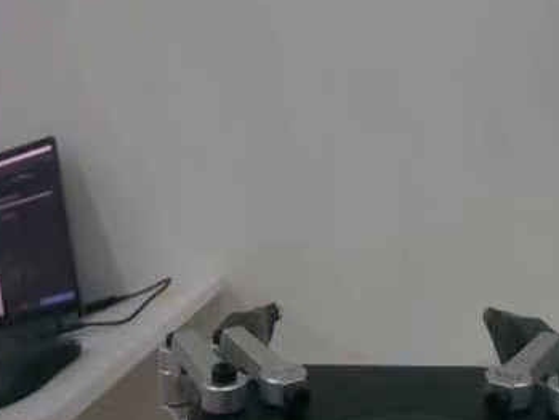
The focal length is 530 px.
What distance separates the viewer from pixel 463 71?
0.603 meters

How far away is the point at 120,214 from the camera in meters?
0.771

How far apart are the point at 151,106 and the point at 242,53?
14.5cm

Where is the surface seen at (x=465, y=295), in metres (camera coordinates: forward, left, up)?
(0.642, -0.234, -0.108)

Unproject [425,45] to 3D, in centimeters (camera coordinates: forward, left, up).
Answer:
(61.3, -17.6, 19.8)

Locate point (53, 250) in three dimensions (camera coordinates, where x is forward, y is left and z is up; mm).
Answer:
(756, 295, -53)

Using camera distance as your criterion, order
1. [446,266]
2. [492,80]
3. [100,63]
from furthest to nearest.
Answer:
[100,63]
[446,266]
[492,80]

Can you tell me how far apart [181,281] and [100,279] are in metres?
0.125

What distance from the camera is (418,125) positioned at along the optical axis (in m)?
0.629

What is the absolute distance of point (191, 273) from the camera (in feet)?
2.460

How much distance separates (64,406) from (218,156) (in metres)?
0.357

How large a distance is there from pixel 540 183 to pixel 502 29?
0.617ft

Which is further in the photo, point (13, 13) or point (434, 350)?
point (13, 13)

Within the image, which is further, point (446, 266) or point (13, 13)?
point (13, 13)

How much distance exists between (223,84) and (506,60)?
1.169 ft

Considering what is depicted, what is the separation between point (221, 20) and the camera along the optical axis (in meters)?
0.688

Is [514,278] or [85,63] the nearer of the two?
[514,278]

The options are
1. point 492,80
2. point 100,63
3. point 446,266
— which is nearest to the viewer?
point 492,80

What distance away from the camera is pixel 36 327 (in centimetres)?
72.7

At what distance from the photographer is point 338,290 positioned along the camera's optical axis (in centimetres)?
69.1

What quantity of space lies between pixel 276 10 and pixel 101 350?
43.8 cm

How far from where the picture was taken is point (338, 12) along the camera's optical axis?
63.9 cm

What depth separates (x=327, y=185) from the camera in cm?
67.5
